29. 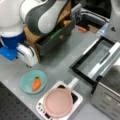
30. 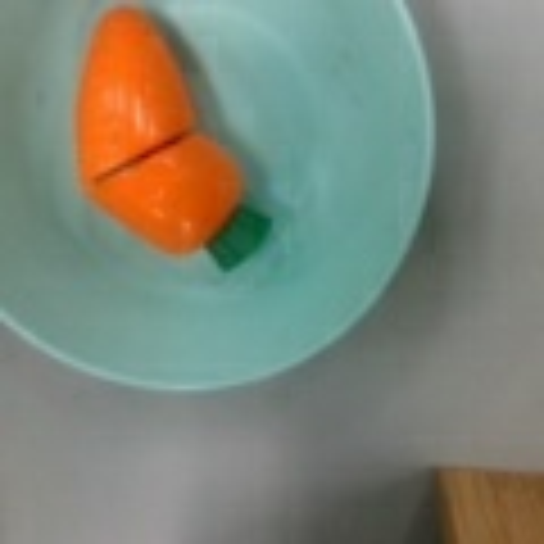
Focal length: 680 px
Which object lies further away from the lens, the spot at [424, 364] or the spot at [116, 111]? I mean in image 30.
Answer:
spot at [424, 364]
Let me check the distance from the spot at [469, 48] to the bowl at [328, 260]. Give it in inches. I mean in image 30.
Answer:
2.9
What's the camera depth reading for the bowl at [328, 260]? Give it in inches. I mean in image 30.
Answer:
8.0
